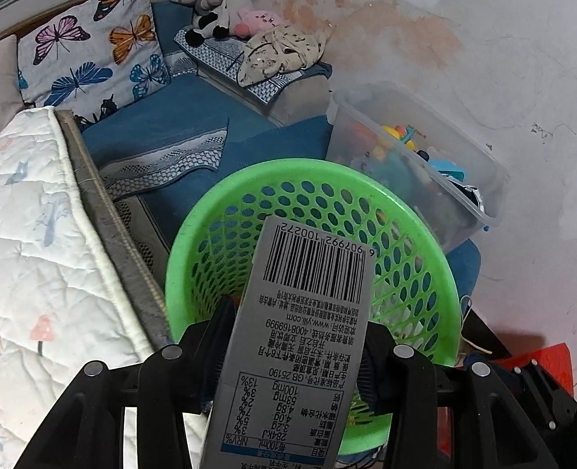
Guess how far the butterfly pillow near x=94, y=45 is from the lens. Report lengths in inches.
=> 22.8 in, roughly.
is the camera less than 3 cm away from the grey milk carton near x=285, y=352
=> Nope
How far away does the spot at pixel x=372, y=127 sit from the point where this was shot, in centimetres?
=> The depth is 47.8 cm.
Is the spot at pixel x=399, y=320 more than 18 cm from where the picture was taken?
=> Yep
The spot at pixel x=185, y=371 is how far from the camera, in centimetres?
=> Roughly 6.7 cm.
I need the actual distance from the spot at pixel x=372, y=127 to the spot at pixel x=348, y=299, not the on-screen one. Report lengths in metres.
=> 0.480 m
